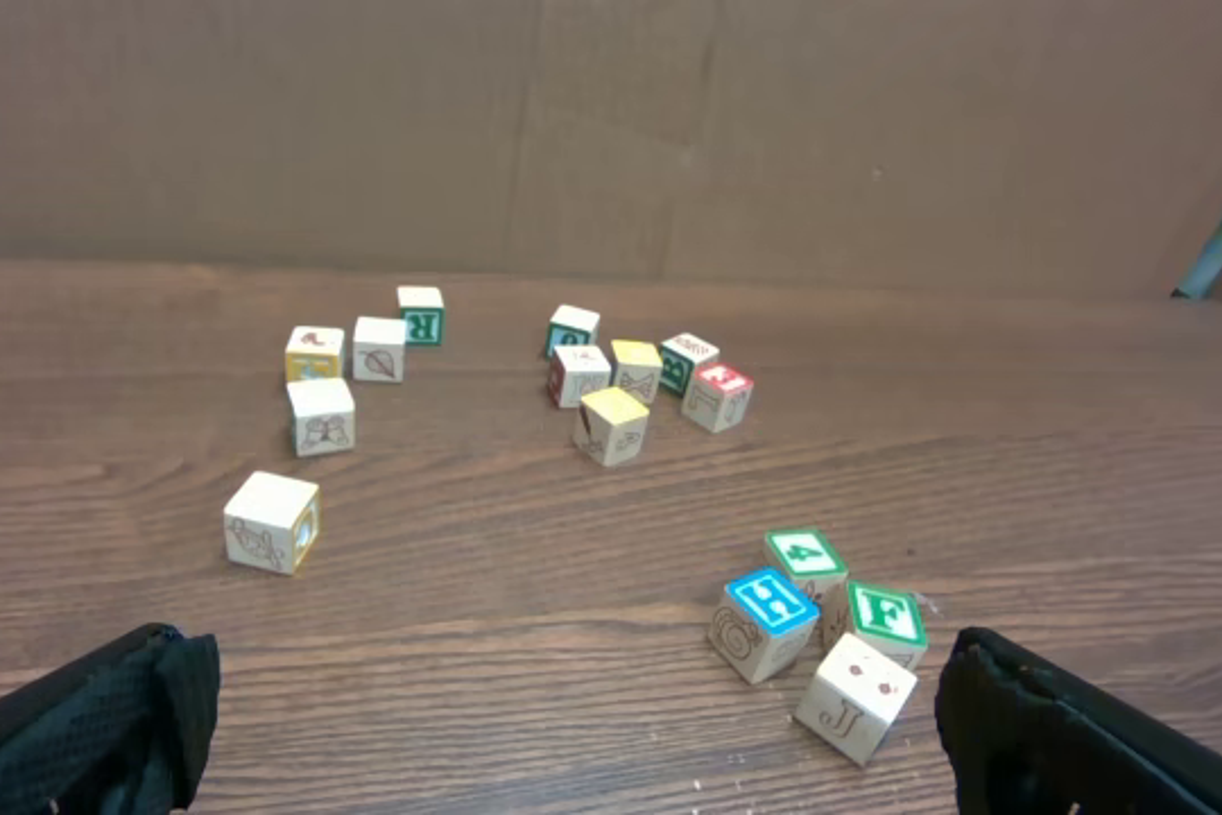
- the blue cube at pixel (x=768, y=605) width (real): 43 mm
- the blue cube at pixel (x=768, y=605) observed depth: 305 mm
